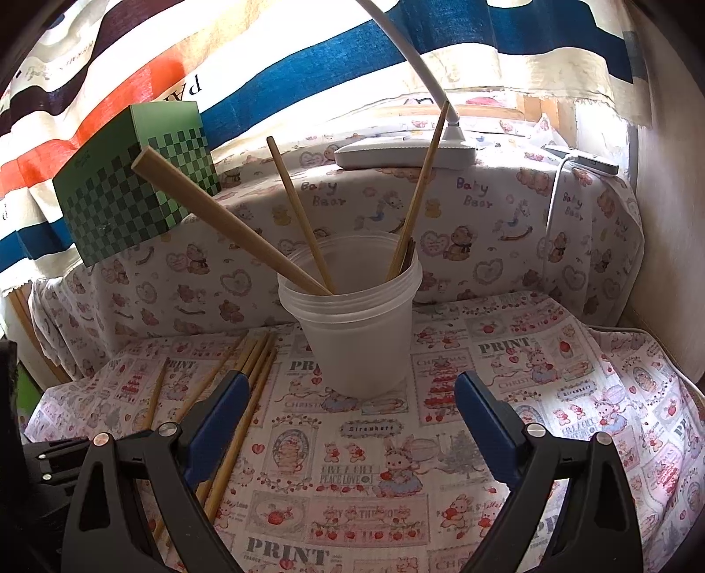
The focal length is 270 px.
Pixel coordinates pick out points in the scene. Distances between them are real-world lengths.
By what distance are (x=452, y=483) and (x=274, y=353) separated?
0.660 ft

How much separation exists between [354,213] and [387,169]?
0.161 feet

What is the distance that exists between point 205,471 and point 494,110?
0.475 m

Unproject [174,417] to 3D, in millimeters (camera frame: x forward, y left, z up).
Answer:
(202, 173, -116)

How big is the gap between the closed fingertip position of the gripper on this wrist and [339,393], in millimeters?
93

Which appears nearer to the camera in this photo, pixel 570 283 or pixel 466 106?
pixel 570 283

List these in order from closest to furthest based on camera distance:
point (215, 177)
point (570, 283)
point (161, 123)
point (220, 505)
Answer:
point (220, 505), point (161, 123), point (570, 283), point (215, 177)

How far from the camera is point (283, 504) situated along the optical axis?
136 millimetres

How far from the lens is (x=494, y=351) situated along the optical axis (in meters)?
0.217

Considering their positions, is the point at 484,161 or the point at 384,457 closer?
the point at 384,457

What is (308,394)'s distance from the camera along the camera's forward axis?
0.217 m

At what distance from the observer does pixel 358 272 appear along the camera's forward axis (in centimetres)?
22.3

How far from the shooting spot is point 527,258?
9.69 inches

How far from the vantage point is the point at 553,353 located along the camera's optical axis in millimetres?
197

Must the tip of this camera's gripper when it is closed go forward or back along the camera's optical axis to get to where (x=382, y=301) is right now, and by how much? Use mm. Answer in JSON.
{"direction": "forward", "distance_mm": 19}

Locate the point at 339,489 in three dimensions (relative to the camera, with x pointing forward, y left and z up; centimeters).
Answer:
(14.4, 0.8, -12.4)

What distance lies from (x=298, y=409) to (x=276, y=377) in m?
0.046

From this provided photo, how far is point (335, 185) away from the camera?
8.35 inches

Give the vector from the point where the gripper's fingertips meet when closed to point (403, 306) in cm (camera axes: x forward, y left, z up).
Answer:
(3.0, -2.9, 3.1)

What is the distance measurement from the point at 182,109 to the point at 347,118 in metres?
0.197

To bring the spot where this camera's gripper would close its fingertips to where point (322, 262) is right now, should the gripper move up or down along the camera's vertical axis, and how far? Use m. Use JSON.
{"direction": "up", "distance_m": 0.063}

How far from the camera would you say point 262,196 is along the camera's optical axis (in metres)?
0.216

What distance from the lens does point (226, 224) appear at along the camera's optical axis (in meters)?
0.080

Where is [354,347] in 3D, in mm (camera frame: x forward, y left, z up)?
(168, -1, -31)

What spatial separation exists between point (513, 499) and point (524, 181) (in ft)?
0.835

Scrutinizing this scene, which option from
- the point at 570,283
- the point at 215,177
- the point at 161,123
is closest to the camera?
the point at 161,123

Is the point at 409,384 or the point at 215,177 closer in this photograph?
the point at 409,384
